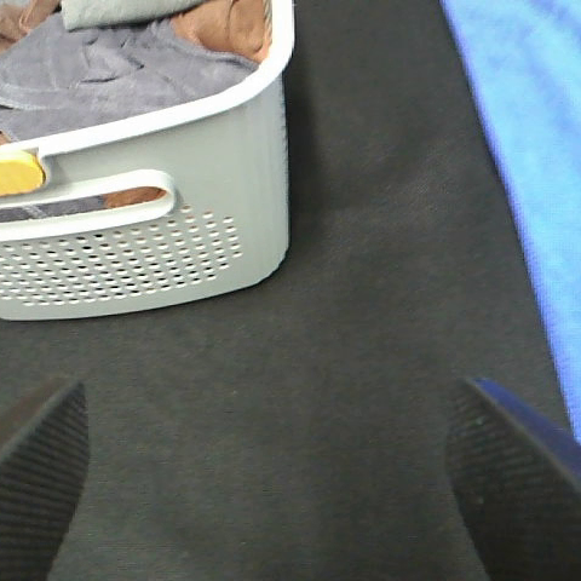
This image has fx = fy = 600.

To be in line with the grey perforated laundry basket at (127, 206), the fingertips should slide 7.2 centimetres left.
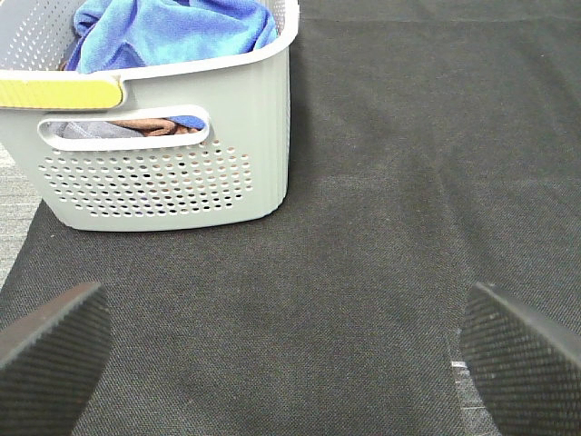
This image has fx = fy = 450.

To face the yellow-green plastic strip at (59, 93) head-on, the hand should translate 14.4 centimetres left and 3.2 centimetres up.
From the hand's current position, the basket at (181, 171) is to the left.
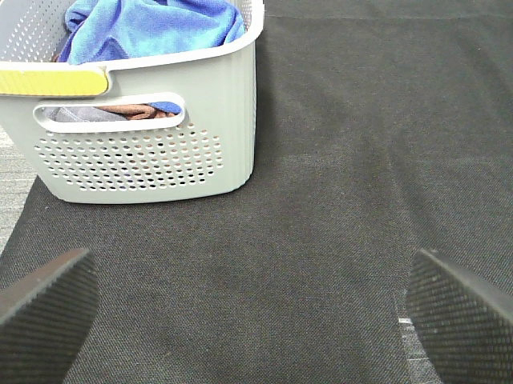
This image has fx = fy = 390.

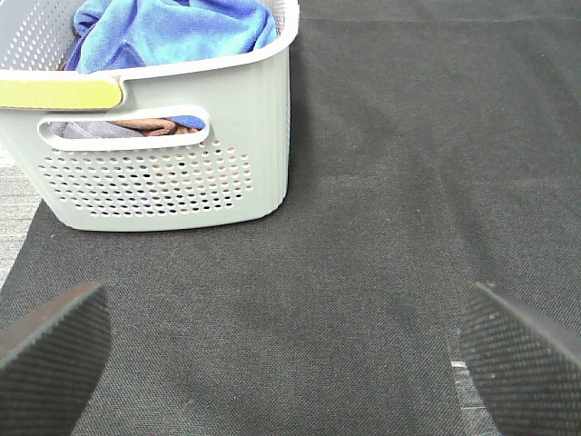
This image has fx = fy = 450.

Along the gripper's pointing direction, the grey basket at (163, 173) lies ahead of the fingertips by 25.0 centimetres.
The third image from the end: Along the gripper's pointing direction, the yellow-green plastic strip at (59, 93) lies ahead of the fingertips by 19.5 centimetres.
